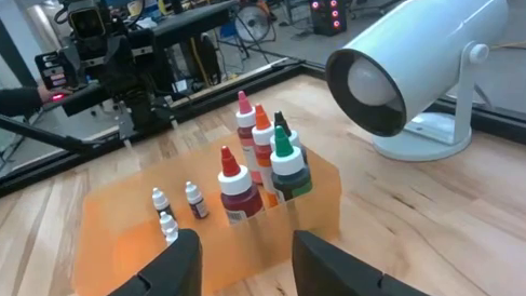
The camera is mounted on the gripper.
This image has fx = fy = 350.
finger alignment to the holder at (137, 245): 4.1 in to the left; 6.6 in down
